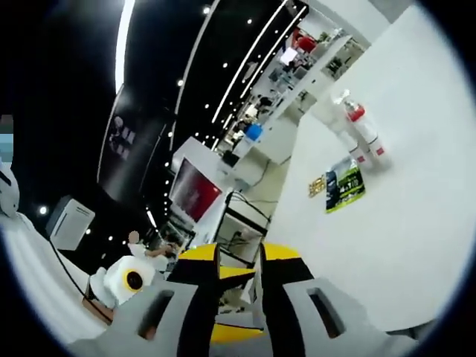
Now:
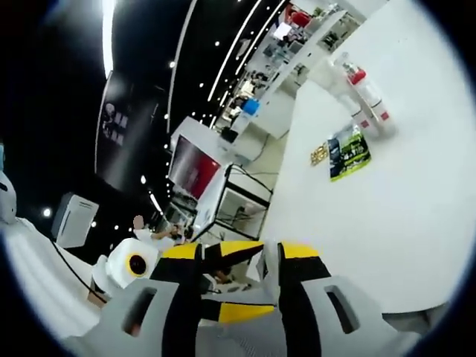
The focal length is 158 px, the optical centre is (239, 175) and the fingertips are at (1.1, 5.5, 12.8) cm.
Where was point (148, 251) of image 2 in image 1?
[145, 269]
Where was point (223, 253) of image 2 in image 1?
[221, 276]
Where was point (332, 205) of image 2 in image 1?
[326, 236]
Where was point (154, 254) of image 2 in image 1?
[151, 273]
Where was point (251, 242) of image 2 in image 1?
[246, 269]
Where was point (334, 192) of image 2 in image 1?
[328, 223]
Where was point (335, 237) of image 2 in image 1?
[326, 265]
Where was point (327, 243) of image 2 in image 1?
[319, 271]
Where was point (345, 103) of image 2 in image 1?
[344, 139]
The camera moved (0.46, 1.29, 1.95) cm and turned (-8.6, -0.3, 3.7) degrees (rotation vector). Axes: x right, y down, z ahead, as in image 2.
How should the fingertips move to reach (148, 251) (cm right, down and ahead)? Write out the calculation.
Same point in image 1: (145, 269)
Lens distortion: too large to triangulate
Depth ≈ 14.0 cm
Right of the camera ≈ -10.2 cm
Down from the camera ≈ 8.5 cm
Offset = (right, down, depth) − fingertips = (-10.2, 8.5, 14.0) − (1.1, 5.5, 12.8) = (-11.3, 3.0, 1.2) cm
If I closed now, would that point be between the fingertips? no
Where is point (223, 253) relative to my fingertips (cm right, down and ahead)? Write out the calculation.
Same point in image 1: (221, 276)
Lens distortion: too large to triangulate
Depth ≈ 14.9 cm
Right of the camera ≈ -1.7 cm
Down from the camera ≈ 8.1 cm
Offset = (right, down, depth) − fingertips = (-1.7, 8.1, 14.9) − (1.1, 5.5, 12.8) = (-2.8, 2.6, 2.1) cm
If I closed now, would that point be between the fingertips? no
